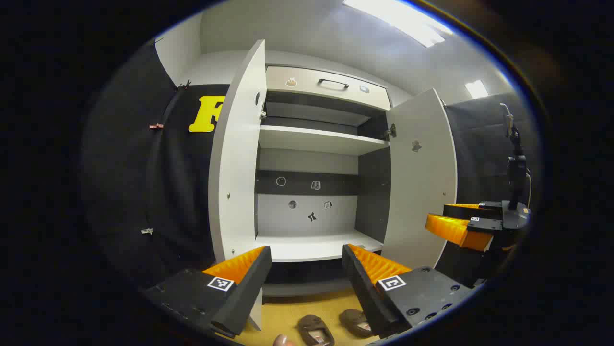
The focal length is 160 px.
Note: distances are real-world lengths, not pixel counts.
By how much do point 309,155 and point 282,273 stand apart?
2.095 feet

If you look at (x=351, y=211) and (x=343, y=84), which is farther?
(x=351, y=211)

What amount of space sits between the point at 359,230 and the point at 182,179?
40.77 inches

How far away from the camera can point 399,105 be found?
447 mm

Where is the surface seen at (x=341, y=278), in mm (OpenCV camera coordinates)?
(146, 498, 503)

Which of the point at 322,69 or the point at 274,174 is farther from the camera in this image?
the point at 274,174

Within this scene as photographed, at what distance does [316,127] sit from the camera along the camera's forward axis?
2.474ft

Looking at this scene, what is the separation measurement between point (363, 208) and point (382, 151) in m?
0.311

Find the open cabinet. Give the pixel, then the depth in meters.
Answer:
(314, 247), 0.508 meters

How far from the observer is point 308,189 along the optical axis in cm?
71.3

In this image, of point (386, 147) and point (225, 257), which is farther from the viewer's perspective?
point (386, 147)

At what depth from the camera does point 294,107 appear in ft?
1.969

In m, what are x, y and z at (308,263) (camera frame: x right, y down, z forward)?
(0.003, 0.498, 0.654)

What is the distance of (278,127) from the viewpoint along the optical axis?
1.522ft

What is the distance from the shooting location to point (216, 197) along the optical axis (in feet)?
0.515

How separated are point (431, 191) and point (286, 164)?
1.955ft

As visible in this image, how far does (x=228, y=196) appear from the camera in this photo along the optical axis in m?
0.197

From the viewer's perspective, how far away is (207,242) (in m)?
0.706
